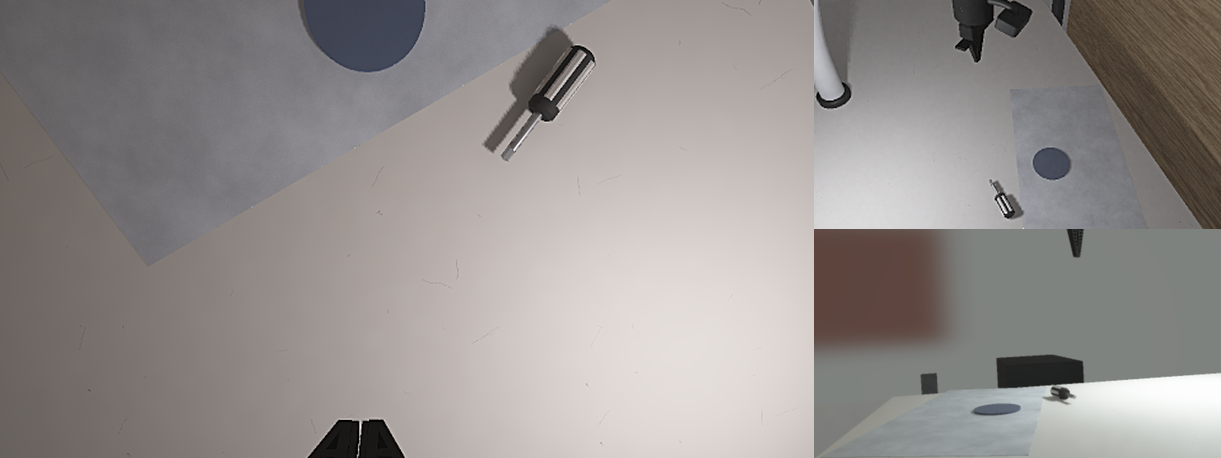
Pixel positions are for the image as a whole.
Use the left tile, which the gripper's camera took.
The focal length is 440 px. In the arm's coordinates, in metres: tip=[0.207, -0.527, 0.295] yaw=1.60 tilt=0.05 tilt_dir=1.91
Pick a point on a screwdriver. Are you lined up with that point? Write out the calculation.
Screwdriver: at (554, 92)
Where the gripper would land: (367, 246)
Gap right in the image ≈ 0.148 m
Gap up in the image ≈ 0.127 m
Image right, in the arm's axes = (cos(yaw), sin(yaw)) = (cos(1.60), sin(1.60)) = (-0.029, 1.000)
Image up, in the arm's axes = (-sin(yaw), cos(yaw)) = (-1.000, -0.029)
Move = gap right × image right + gap up × image up = 0.148 × (-0.029, 1.000) + 0.127 × (-1.000, -0.029) = (-0.131, 0.144) m
New position = tip + move = (0.207, -0.527) + (-0.131, 0.144) = (0.076, -0.383) m
Length of the move = √((-0.131)² + 0.144²) = 0.195 m
Lined up (within 0.02 m)? 0.195 ≥ 0.02, so no
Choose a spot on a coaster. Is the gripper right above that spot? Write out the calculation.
Coaster: at (366, 20)
Where the gripper would land: (367, 246)
Gap right in the image ≈ 0.001 m
Gap up in the image ≈ 0.179 m
Image right, in the arm's axes = (cos(yaw), sin(yaw)) = (cos(1.60), sin(1.60)) = (-0.029, 1.000)
Image up, in the arm's axes = (-sin(yaw), cos(yaw)) = (-1.000, -0.029)
Move = gap right × image right + gap up × image up = 0.001 × (-0.029, 1.000) + 0.179 × (-1.000, -0.029) = (-0.179, -0.004) m
New position = tip + move = (0.207, -0.527) + (-0.179, -0.004) = (0.028, -0.531) m
Length of the move = √((-0.179)² + (-0.004)²) = 0.179 m
Lined up (within 0.02 m)? 0.179 ≥ 0.02, so no
